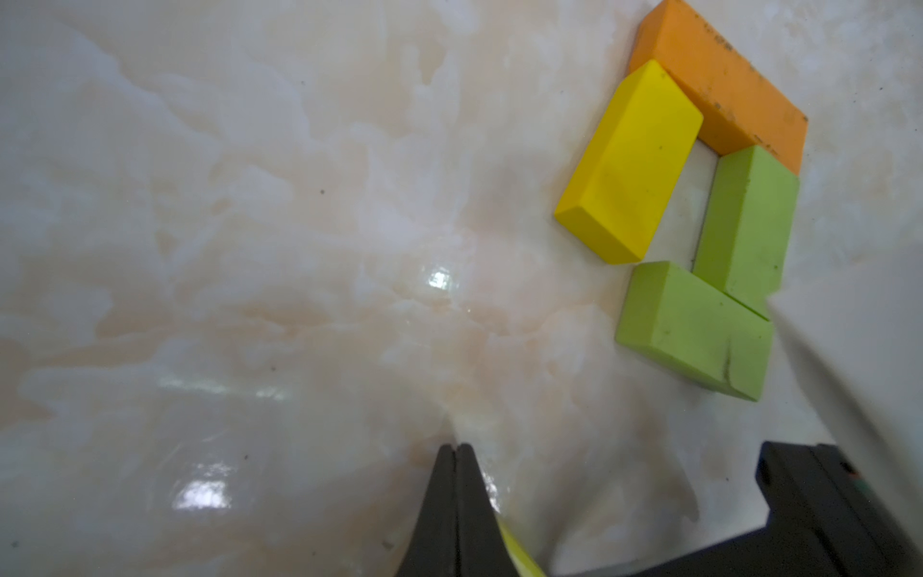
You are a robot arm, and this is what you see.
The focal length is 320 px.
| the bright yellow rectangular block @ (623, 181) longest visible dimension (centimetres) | 6.2 |
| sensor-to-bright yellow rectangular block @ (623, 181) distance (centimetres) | 10.4 |
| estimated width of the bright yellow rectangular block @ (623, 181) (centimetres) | 3.2 |
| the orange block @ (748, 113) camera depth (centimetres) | 12.7 |
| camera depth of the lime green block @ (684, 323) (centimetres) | 11.1 |
